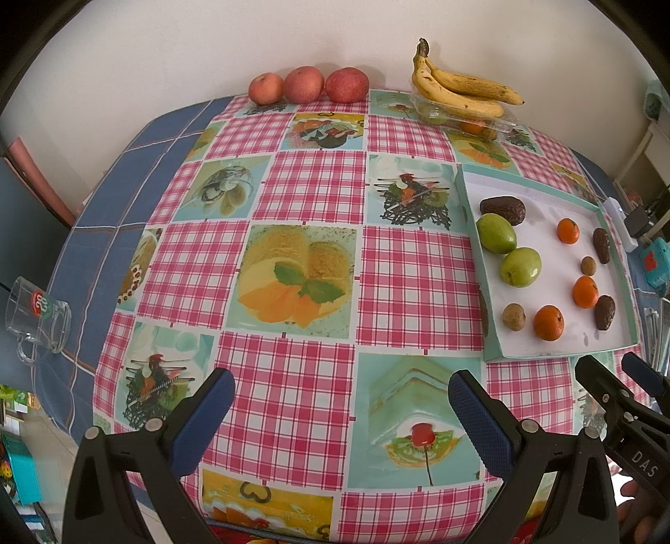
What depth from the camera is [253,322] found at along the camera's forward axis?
0.225 metres

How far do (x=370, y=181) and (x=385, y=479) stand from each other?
1.019ft

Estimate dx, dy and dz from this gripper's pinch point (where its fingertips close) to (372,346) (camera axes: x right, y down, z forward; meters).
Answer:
(0.029, 0.010, 0.085)

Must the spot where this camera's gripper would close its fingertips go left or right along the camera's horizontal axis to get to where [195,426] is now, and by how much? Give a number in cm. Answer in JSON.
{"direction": "left", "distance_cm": 4.5}

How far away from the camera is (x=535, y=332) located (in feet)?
0.690

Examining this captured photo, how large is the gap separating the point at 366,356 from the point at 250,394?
104 millimetres

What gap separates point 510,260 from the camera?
0.692 feet

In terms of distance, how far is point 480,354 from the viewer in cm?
20.9

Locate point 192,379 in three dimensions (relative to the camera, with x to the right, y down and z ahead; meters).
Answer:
(-0.136, 0.080, 0.202)

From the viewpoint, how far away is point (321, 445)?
17.9cm

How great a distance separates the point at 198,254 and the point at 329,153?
0.694ft

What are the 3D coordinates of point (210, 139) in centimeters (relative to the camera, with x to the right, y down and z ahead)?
(-22.3, -26.6, 34.4)

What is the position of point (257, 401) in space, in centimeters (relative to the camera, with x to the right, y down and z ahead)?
(-6.8, 9.0, 19.4)

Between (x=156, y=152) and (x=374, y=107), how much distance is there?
0.432 metres

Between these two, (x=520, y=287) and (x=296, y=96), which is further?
(x=296, y=96)

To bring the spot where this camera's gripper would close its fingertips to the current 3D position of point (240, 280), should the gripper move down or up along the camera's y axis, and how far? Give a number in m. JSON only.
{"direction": "up", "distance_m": 0.048}

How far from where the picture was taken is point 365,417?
0.620 ft

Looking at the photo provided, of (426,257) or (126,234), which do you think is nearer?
(426,257)

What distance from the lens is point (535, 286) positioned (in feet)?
0.752

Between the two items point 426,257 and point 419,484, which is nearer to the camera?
point 419,484

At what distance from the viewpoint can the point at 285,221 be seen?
26.7cm

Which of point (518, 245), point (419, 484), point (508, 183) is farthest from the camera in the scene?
point (508, 183)

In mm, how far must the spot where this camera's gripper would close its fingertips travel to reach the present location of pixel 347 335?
89

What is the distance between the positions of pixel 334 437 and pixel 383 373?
67 mm

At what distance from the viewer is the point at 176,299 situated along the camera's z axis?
9.24 inches

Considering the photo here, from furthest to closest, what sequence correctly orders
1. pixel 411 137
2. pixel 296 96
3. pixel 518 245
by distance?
pixel 296 96
pixel 411 137
pixel 518 245

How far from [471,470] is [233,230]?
0.339 m
